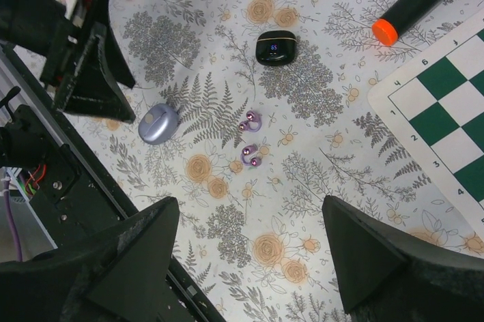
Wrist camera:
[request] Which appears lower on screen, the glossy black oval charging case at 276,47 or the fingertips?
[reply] the fingertips
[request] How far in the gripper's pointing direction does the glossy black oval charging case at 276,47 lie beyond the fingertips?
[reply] ~10.9in
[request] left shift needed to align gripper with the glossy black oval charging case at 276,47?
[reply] no
